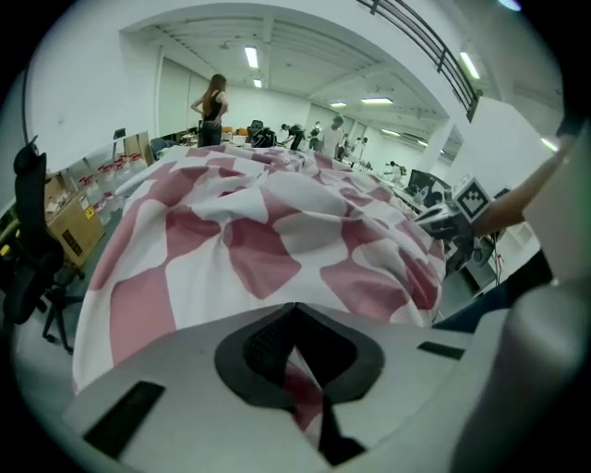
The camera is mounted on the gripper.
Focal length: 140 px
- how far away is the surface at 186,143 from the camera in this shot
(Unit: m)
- 2.824 m.
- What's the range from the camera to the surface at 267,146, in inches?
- 66.2 in.
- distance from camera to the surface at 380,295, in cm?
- 14.7 cm.
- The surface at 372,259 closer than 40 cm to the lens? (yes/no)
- Yes.
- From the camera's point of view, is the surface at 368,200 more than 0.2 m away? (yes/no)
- Yes.
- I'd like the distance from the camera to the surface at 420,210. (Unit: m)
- 0.941 m.
